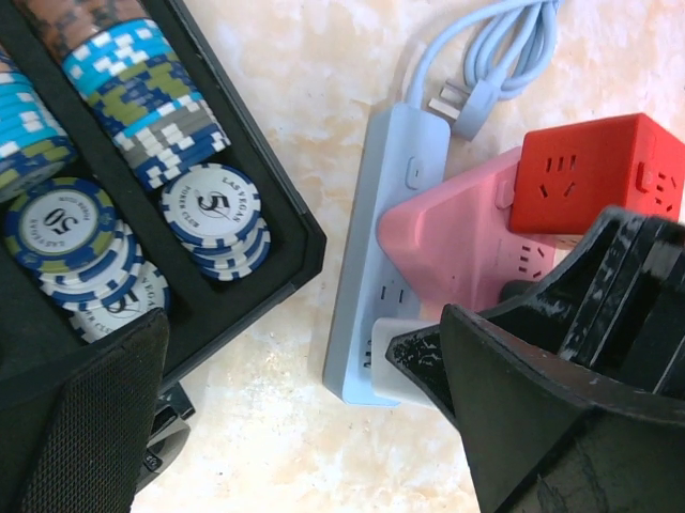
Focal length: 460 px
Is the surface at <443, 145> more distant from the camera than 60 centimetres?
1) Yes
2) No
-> 2
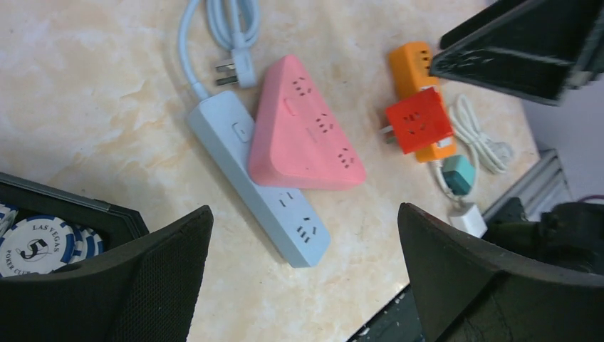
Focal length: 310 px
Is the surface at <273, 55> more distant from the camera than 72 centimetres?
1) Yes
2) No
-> 2
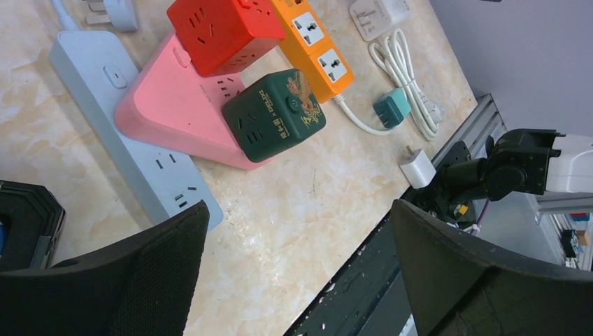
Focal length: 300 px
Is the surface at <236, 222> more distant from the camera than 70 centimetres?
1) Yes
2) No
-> 2
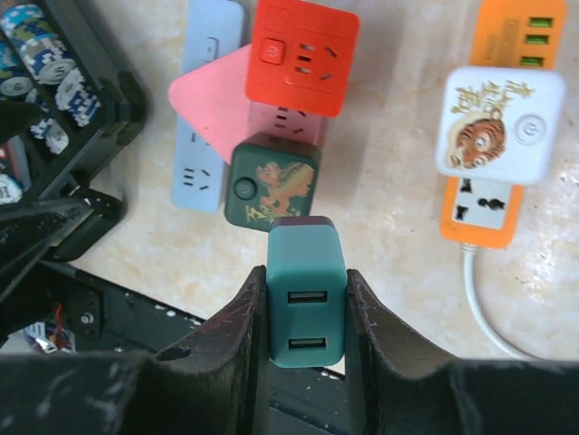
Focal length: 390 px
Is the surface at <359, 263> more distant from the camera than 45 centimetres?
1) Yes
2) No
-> 2
